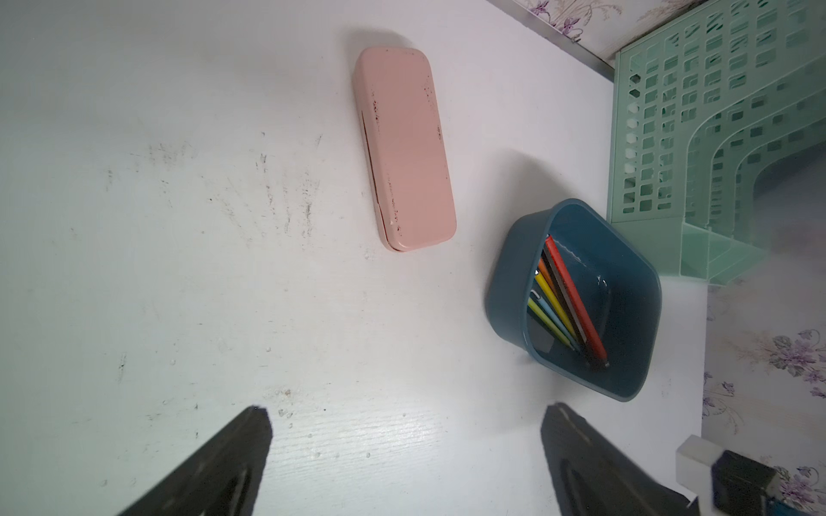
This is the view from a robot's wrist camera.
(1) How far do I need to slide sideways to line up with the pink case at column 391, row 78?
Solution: left: 1.4 cm
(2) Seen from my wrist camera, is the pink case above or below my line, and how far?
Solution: up: 10.2 cm
